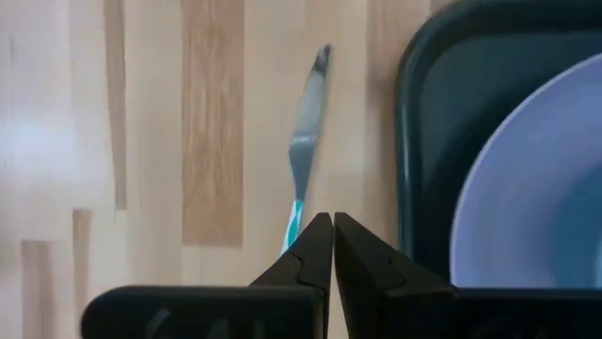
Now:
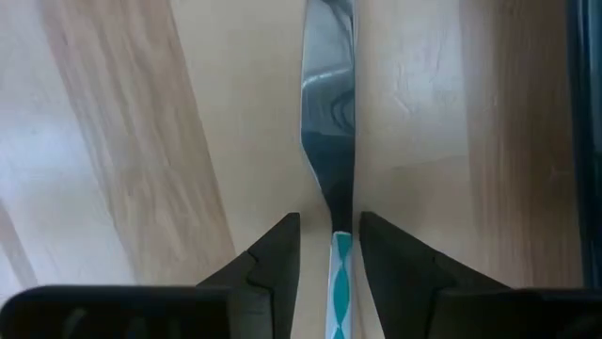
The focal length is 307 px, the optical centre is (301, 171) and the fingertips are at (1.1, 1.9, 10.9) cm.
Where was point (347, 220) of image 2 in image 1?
[302, 194]
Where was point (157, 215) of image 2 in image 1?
[207, 177]
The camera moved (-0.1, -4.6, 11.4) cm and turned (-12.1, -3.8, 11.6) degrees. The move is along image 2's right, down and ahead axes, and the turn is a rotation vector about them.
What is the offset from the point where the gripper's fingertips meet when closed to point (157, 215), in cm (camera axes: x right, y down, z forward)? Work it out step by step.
Same point in image 1: (207, 177)
Lens distortion: small
Corrected for the turn = (207, 177) rotated by (12.1, 3.8, -11.6) degrees = (224, 129)
Disparity in y = 129 − 215 = -86 px
Pixels from centre = 129 − 171 = -42 px
Depth = (focal length × move down − pixels from centre × move ahead) / disparity = (307 × (-4.6) − (-42) × 11.4) / (-86) = (-1412.2 − (-478.8)) / (-86) = -933.4 / (-86) = 10.9 cm
Right of the camera = (x − centre x) × depth / focal length = (157 − 301) × 10.9 / 307 = -5.1 cm
Down from the camera = (y − centre y) × depth / focal length = (215 − 171) × 10.9 / 307 = 1.6 cm
From the fingertips = (right, down, depth) − fingertips = (-5.1, 1.6, 10.9) − (1.1, 1.9, 10.9) = (-6.2, -0.3, 0.0) cm
If I closed now, would that point be between the fingertips? no
